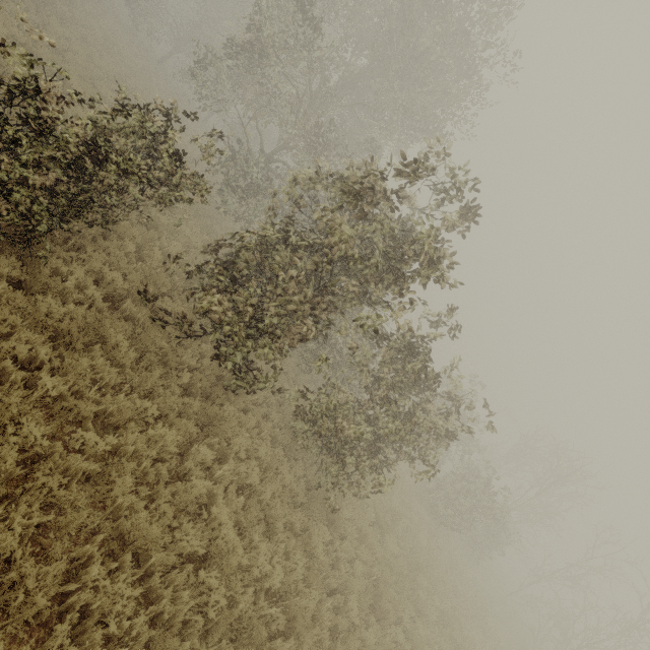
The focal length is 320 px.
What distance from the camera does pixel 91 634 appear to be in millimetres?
3668

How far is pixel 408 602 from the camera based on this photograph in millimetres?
10680

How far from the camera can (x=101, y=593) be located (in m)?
3.87

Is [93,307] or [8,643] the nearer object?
[8,643]

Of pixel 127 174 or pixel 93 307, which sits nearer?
pixel 127 174

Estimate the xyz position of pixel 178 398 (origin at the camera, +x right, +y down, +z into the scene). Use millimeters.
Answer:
(-3179, 1595, 7039)

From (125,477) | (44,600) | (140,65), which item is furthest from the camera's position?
(140,65)

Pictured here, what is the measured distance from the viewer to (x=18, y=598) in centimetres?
316

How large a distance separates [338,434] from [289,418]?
342cm

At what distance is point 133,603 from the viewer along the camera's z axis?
4.07 meters

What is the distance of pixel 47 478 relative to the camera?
4.42 metres

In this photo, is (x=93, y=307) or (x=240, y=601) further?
(x=93, y=307)

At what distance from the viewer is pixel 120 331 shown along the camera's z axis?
670 centimetres

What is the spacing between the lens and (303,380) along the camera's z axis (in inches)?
553

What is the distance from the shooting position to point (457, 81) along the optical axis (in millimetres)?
15945

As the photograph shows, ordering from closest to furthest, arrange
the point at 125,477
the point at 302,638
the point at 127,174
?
the point at 125,477
the point at 127,174
the point at 302,638

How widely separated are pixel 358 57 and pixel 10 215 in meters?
19.3

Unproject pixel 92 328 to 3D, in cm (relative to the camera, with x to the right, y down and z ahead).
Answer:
(-442, 7, 619)

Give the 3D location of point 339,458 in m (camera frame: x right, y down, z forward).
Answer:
(0.38, 3.47, 8.44)

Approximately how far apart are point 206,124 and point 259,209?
25.5m

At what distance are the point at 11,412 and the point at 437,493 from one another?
70.5ft

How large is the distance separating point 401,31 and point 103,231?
15.0 metres

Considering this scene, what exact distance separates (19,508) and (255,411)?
5.66 m
